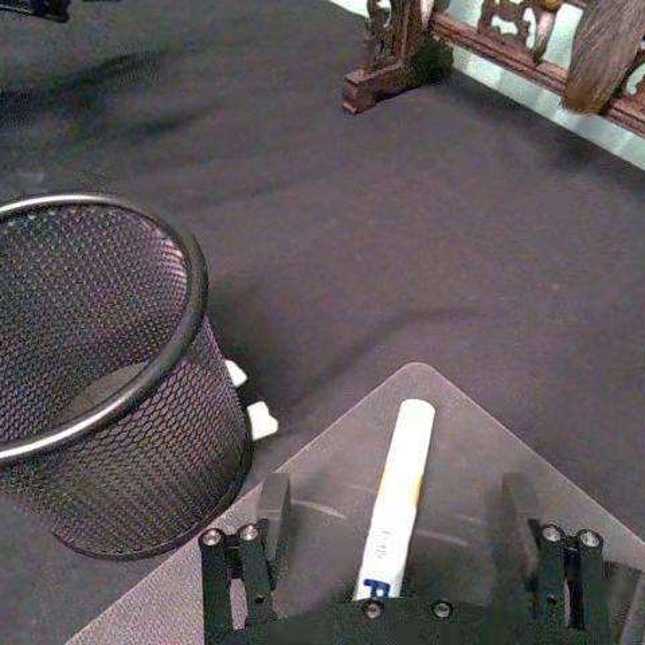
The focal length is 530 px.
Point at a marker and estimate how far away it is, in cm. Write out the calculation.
Position in the image: (399, 485)
Opposite edges: (377, 497), (418, 506)
Apparent size = sqrt((418 - 377)**2 + (506 - 497)**2) = 42 px
True size ~ 1.5 cm
Distance = focal length * true size / apparent size = 530 * 1.5 / 42 = 18.9 cm
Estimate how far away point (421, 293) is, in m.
0.271
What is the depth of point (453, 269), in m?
0.282
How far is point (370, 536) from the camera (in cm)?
18.5
